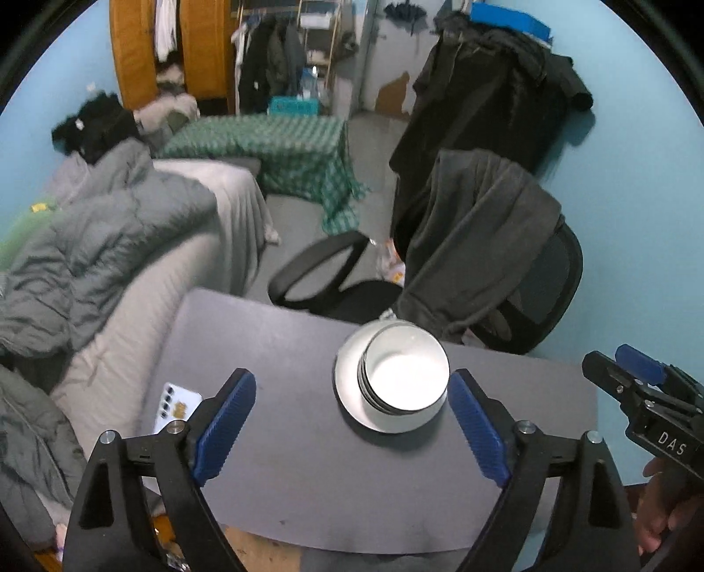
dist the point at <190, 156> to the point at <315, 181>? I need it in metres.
0.78 m.
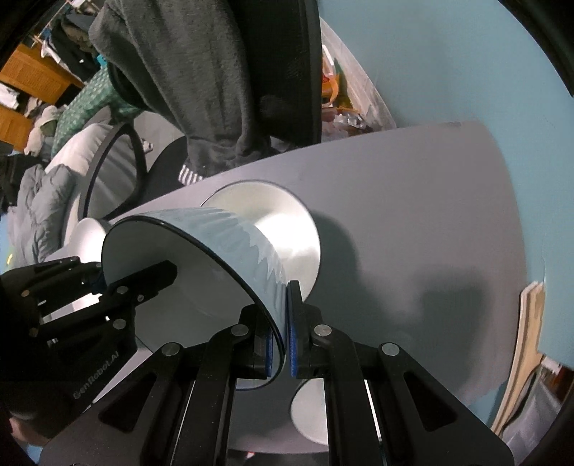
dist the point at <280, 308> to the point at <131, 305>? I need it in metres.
0.08 m.
